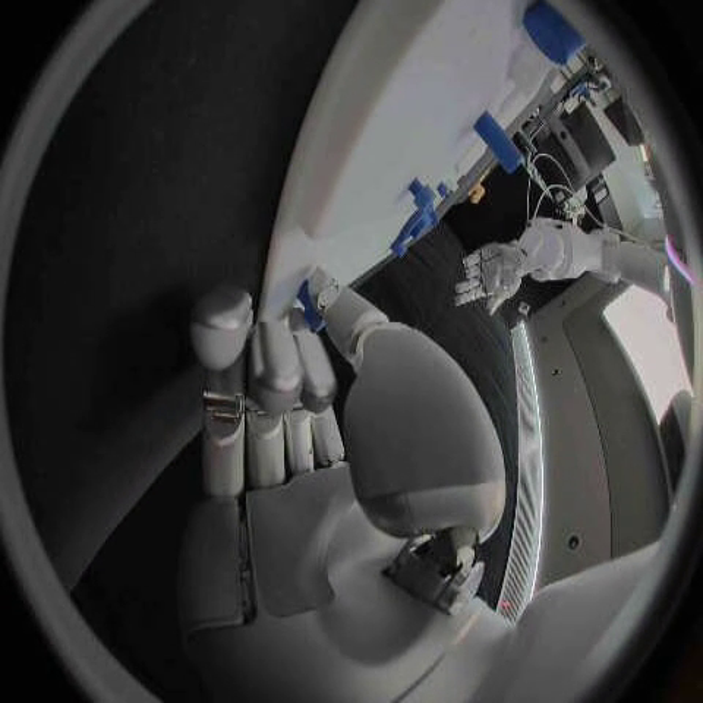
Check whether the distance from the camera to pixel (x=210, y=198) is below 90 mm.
yes
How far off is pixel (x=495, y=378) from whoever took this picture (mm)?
Estimated at 1513 mm.
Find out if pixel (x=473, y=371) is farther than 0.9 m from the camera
yes
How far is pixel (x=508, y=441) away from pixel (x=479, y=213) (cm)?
I get 224.0 cm.
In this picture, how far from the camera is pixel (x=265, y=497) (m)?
0.078 m, roughly.
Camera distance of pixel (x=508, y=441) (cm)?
The camera is 127.7 cm from pixel (x=508, y=441).
